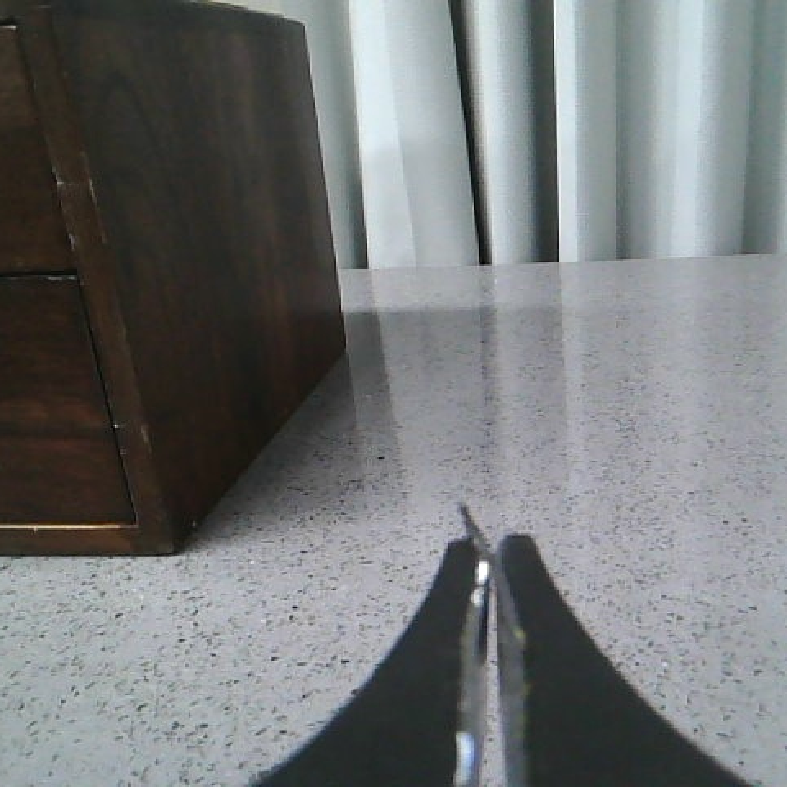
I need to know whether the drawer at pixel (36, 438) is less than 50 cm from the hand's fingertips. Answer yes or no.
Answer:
yes
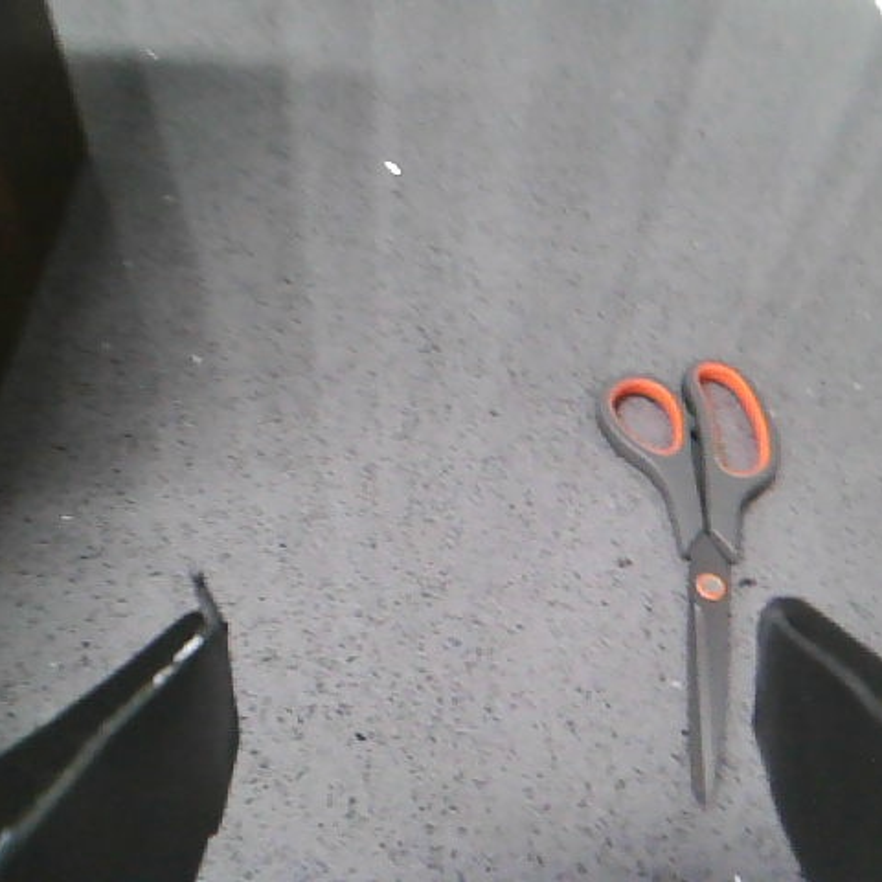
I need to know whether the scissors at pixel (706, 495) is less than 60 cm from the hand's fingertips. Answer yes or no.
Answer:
yes
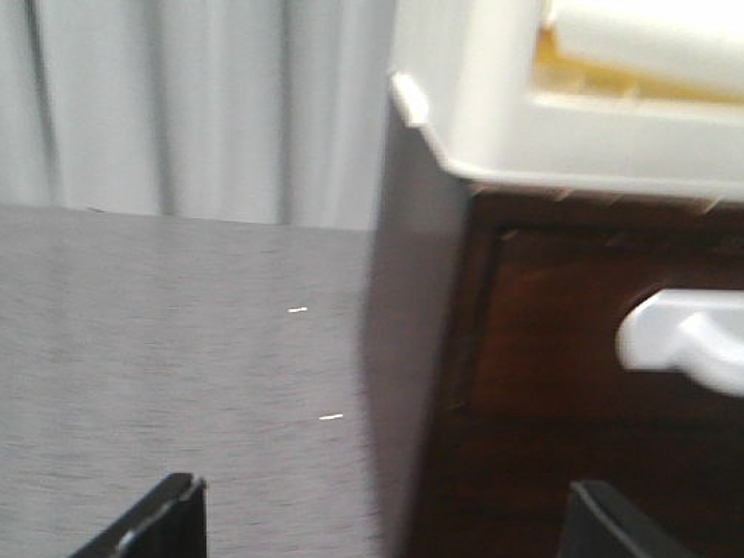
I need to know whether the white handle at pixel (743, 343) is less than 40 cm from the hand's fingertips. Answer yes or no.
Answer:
yes
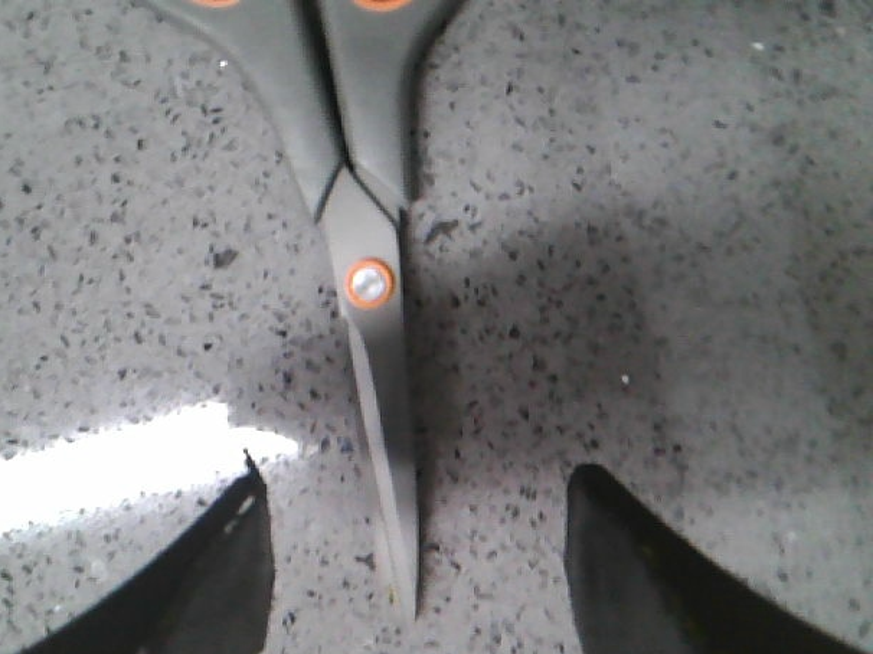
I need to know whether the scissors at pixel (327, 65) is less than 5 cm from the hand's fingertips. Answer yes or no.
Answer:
no
